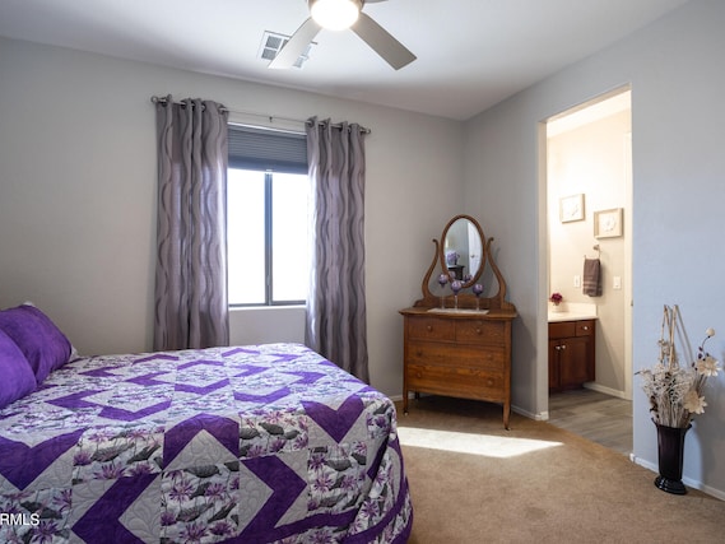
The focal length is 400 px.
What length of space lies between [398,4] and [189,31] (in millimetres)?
1304

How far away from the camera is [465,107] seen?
3714 mm

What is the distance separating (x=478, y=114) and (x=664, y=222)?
204 cm

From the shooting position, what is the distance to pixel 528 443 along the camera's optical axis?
278 cm

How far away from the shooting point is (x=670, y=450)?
7.06 ft

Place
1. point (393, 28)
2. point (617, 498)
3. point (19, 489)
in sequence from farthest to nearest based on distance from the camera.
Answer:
point (393, 28) > point (617, 498) > point (19, 489)

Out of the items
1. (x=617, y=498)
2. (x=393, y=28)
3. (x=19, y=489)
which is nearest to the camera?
(x=19, y=489)

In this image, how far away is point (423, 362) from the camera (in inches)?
131

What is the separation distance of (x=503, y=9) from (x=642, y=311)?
198 centimetres

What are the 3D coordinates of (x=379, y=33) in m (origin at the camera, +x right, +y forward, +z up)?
(0.08, 1.91, 1.14)

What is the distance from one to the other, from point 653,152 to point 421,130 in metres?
1.93

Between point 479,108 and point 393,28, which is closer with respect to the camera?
point 393,28

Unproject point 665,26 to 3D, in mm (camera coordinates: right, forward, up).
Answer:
(1768, 2354, 1435)

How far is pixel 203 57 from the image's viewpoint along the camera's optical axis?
2798 mm

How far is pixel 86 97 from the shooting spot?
269 centimetres

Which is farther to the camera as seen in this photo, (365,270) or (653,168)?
(365,270)

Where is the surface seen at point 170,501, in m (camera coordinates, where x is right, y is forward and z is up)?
(-0.62, 1.29, -0.74)

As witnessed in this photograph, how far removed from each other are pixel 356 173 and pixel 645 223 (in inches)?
82.3

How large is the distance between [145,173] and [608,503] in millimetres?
3462

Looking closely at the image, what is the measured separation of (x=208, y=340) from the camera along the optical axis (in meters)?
2.93

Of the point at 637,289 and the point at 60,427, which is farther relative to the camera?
the point at 637,289

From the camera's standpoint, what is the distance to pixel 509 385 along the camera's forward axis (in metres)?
3.03

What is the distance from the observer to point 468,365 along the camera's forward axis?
10.4ft
